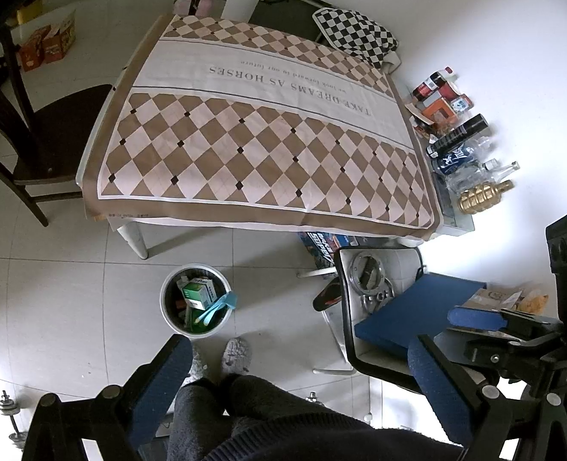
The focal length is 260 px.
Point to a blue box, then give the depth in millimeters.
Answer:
[407, 310], 768 millimeters

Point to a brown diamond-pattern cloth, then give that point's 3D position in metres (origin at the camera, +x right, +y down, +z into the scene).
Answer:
(253, 148), at (-0.064, -0.170, 0.524)

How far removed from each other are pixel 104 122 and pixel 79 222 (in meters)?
0.828

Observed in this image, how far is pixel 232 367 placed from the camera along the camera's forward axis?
37.44 inches

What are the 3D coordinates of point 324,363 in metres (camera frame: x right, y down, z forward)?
(0.203, 0.667, 1.186)

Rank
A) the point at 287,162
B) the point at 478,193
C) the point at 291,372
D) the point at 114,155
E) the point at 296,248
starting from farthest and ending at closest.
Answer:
1. the point at 296,248
2. the point at 291,372
3. the point at 478,193
4. the point at 287,162
5. the point at 114,155

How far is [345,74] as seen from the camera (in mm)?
769

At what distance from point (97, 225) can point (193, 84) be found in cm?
86.2

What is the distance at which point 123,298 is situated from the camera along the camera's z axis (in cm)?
95.2

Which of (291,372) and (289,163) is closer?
(289,163)

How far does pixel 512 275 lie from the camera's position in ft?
2.040

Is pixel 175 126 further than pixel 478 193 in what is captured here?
No

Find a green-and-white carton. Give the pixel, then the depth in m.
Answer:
(198,293), 0.818 m

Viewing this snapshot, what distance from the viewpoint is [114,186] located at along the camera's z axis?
1.303 feet

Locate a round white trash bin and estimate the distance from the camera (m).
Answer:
(166, 306), 0.799 m

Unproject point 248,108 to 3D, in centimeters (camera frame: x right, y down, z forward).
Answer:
(-8.2, -28.3, 55.7)

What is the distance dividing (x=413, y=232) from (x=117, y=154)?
760 millimetres

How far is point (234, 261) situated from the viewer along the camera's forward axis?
1.195 m

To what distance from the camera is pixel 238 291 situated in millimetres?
1156

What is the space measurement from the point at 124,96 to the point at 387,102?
815mm

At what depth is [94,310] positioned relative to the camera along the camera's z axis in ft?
2.890

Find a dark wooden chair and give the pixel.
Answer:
(40, 139)

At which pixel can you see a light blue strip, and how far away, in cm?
(217,308), 80.9 cm
